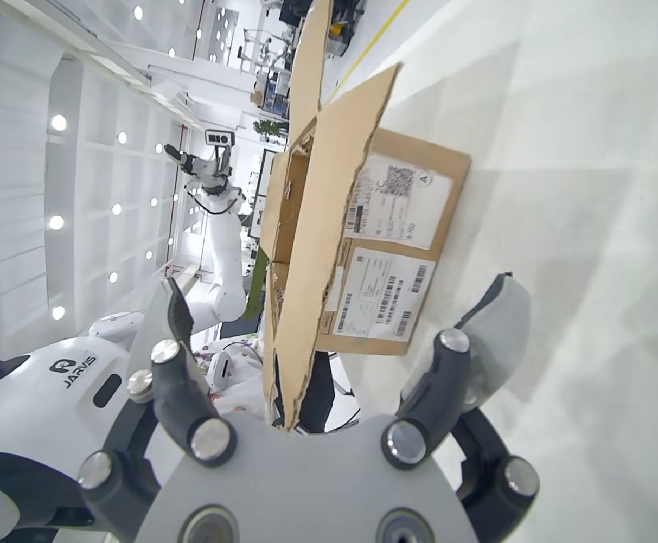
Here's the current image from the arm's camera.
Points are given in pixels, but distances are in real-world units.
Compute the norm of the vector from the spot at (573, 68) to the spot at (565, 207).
3.9 in

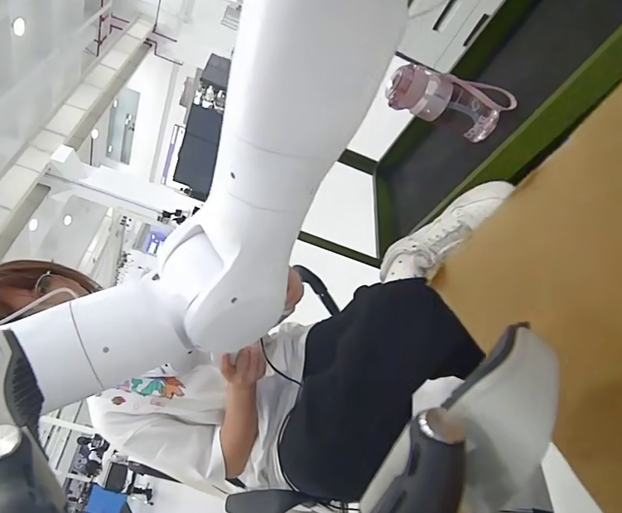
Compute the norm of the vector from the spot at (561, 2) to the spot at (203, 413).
39.2 in

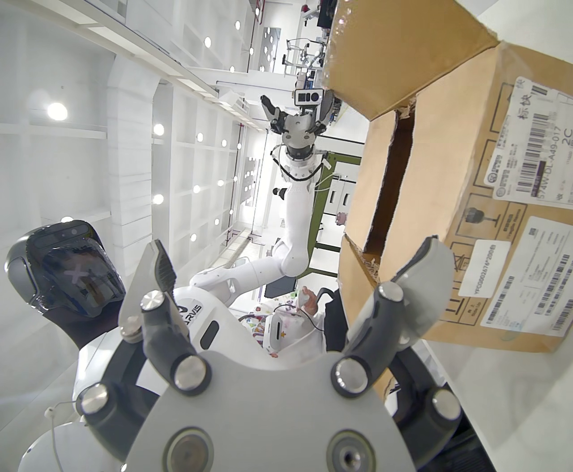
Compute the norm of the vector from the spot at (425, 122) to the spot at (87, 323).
25.5 in

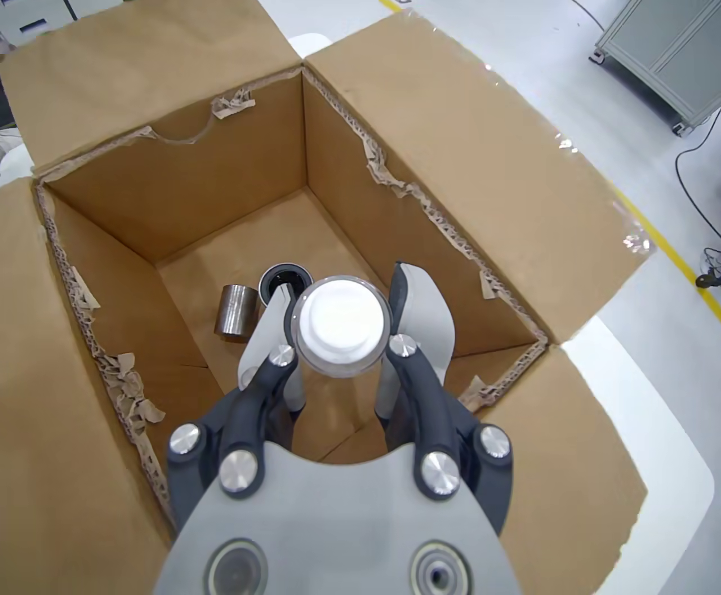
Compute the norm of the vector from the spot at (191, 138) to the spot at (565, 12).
142.2 in

